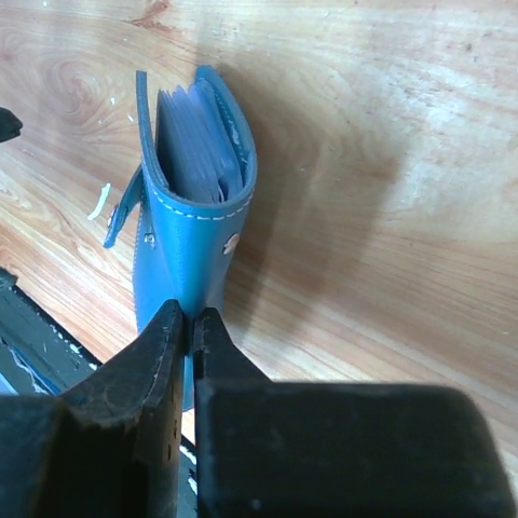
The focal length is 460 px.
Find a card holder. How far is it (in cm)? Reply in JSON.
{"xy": [187, 234], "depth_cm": 11.1}
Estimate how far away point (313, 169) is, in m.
0.150
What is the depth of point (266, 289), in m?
0.180
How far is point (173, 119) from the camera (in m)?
0.138
